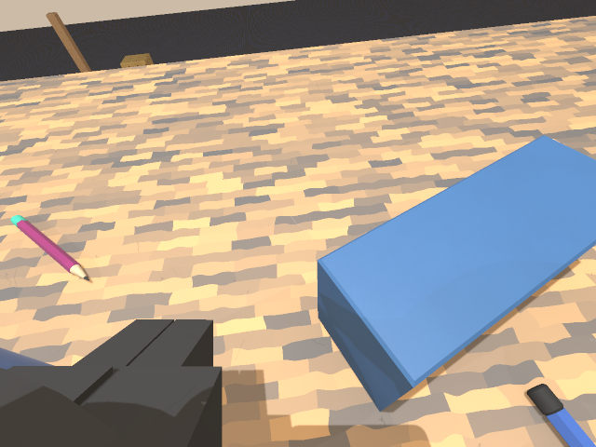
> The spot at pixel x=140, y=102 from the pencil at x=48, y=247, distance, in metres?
0.230
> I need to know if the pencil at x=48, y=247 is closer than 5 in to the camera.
nope
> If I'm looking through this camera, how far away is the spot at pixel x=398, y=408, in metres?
0.150
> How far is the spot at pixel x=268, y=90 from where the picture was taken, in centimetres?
37.1
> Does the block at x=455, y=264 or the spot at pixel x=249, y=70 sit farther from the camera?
spot at pixel x=249, y=70
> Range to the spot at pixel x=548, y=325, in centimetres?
17.1
